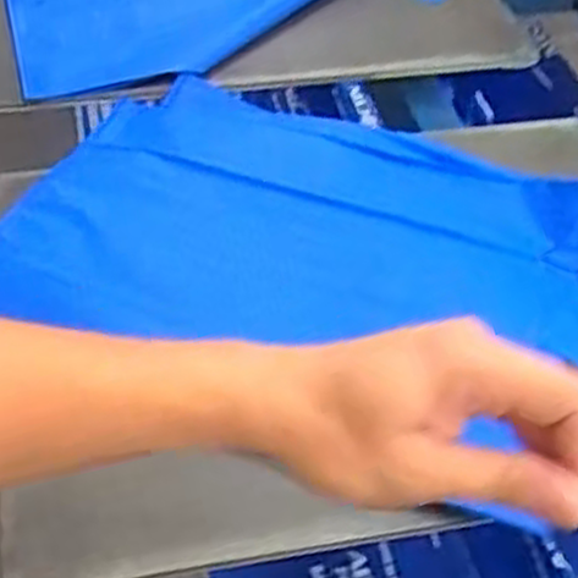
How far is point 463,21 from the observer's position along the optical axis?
1163mm

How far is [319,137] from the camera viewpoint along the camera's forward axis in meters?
0.90

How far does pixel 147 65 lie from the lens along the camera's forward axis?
3.268 ft

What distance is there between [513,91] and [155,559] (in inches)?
46.45

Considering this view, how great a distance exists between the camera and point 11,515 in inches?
25.07

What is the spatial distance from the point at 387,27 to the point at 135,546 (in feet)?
2.38

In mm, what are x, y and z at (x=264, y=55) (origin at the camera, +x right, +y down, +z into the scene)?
(-28, -266, 1074)

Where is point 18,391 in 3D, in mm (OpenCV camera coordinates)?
(-105, 40, 362)

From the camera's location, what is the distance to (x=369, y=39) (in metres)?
1.14

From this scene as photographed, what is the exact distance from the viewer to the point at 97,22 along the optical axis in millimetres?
1030

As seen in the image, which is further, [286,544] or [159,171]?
[159,171]

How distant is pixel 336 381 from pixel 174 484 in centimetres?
33.3

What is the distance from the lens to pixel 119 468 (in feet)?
2.12

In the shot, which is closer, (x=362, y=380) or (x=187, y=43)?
(x=362, y=380)

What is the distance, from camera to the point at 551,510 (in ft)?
1.10

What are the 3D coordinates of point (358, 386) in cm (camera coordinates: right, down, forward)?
(2.5, 3.6, 35.1)

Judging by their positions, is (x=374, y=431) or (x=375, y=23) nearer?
(x=374, y=431)

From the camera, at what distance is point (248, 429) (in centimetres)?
36.0

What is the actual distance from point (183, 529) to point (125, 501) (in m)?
0.05

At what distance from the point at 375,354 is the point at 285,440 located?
0.153 feet

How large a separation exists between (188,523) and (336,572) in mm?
910

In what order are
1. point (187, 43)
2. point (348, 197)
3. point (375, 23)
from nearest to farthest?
point (348, 197) → point (187, 43) → point (375, 23)

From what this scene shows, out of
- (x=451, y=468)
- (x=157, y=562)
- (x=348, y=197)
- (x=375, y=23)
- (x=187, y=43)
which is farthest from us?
(x=375, y=23)
